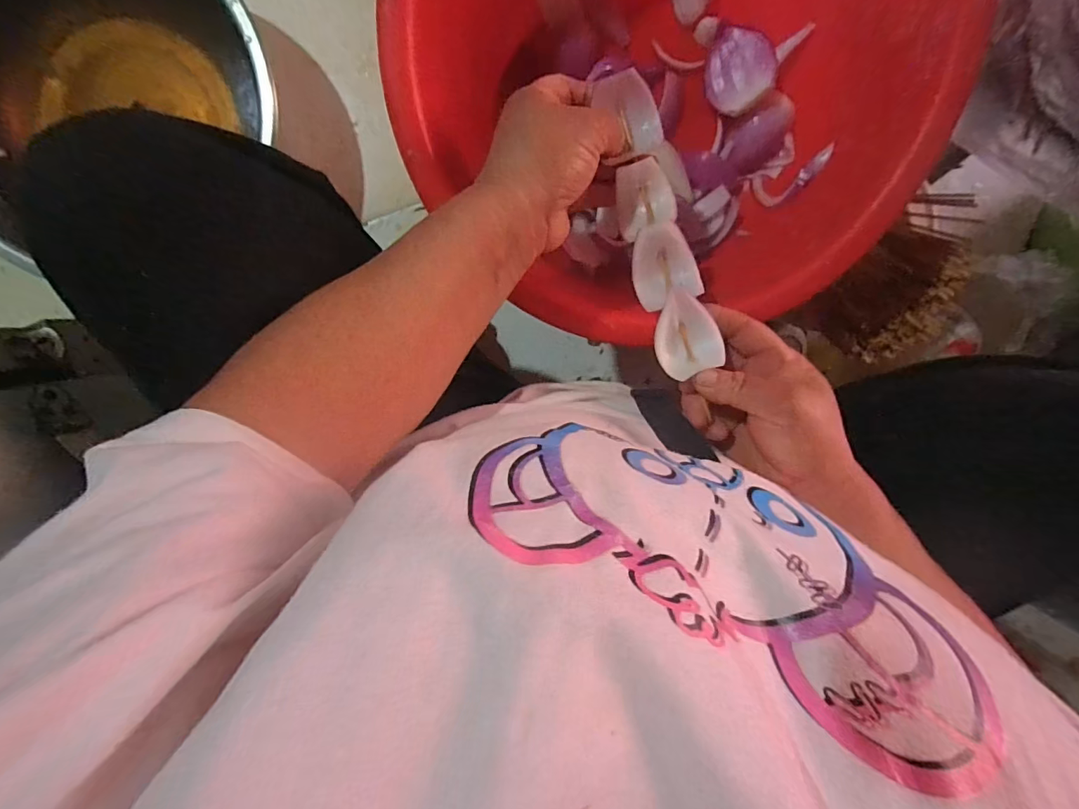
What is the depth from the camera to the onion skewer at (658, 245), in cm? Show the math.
Opposite edges: (610, 75), (695, 375)
True span parallel to the image plane ≈ 20.4 cm
Span in the image = √((695 - 610)² + (375 - 75)²) = 312 px
Focal length ≈ 470 px
Distance from the camera = focal length × true span / span in the image = 470 × 20.4 / 312 = 30.7 cm
